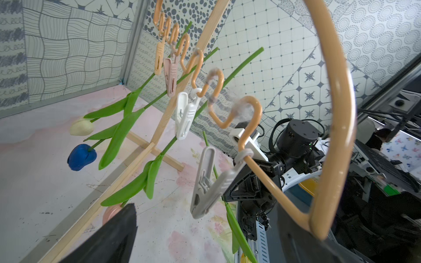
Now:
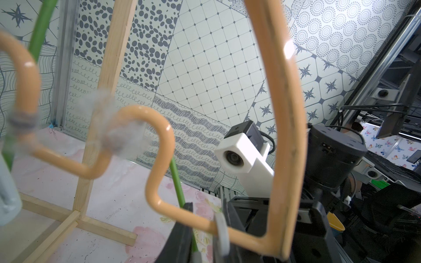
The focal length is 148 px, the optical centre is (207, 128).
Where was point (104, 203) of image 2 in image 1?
[162, 144]
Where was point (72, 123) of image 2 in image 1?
[134, 83]
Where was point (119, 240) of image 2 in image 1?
[174, 166]
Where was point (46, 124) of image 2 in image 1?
[117, 81]
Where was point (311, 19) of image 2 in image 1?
[349, 25]
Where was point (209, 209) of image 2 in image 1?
[228, 166]
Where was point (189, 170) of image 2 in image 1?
[215, 136]
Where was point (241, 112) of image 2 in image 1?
[268, 98]
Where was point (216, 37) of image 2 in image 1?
[260, 31]
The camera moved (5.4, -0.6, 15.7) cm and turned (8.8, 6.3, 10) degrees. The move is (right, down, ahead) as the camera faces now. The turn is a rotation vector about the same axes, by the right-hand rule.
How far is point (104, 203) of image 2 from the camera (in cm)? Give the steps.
Same point in image 1: (162, 144)
Lens distortion: small
Corrected for the turn = (162, 144) rotated by (-8.8, -6.3, -10) degrees = (148, 178)
Disparity in x = 148 − 104 = 44 px
Pixels from centre = 148 − 207 = -59 px
Depth = (focal length × move right − pixels from centre × move ahead) / disparity = (148 × 5.4 − (-59) × 15.7) / 44 = (799.2 − (-926.3)) / 44 = 1725.5 / 44 = 39.2 cm
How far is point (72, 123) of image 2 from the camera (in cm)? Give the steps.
Same point in image 1: (134, 83)
Lens distortion: small
Corrected for the turn = (134, 83) rotated by (-8.8, -6.3, -10) degrees = (110, 120)
Disparity in x = 110 − 72 = 38 px
Pixels from centre = 110 − 207 = -97 px
Depth = (focal length × move right − pixels from centre × move ahead) / disparity = (148 × 5.4 − (-97) × 15.7) / 38 = (799.2 − (-1522.9)) / 38 = 2322.1 / 38 = 61.1 cm
